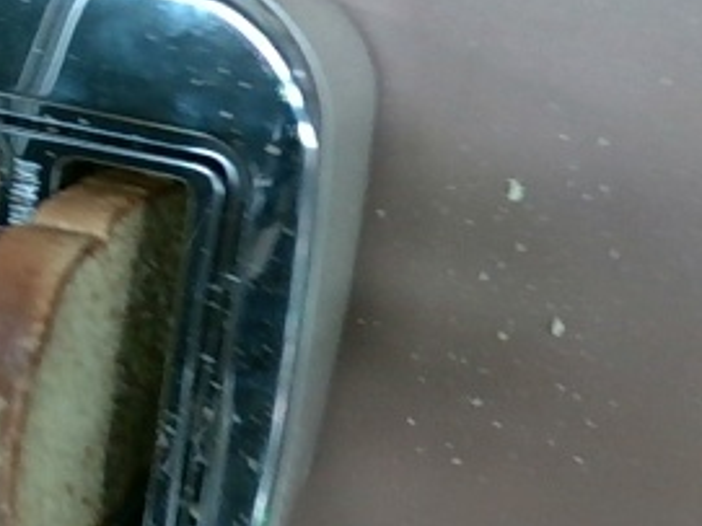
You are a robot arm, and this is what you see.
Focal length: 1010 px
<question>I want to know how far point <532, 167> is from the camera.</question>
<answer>around 44 centimeters</answer>
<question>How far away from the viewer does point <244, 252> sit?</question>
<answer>around 27 centimeters</answer>
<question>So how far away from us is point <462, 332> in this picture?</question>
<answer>around 46 centimeters</answer>
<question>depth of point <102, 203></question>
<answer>around 26 centimeters</answer>
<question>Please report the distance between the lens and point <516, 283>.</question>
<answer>around 45 centimeters</answer>
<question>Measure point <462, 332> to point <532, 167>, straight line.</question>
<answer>around 8 centimeters</answer>
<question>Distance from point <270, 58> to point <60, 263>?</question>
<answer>around 7 centimeters</answer>
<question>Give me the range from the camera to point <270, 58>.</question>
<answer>around 25 centimeters</answer>
